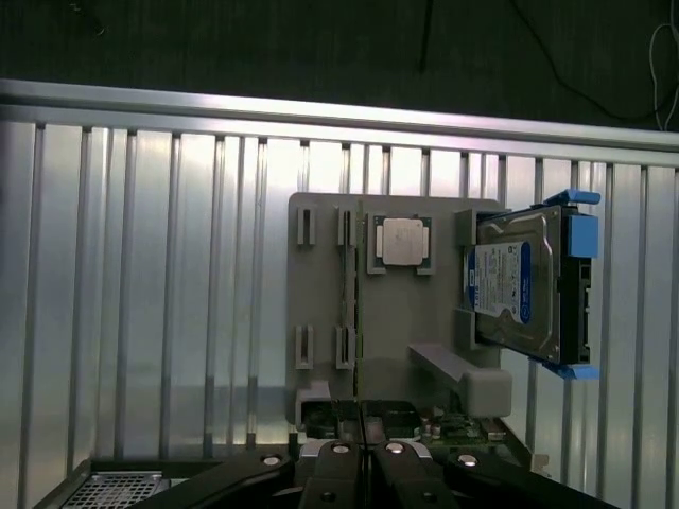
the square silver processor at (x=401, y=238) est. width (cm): 4.8
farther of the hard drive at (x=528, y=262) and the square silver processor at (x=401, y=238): square silver processor
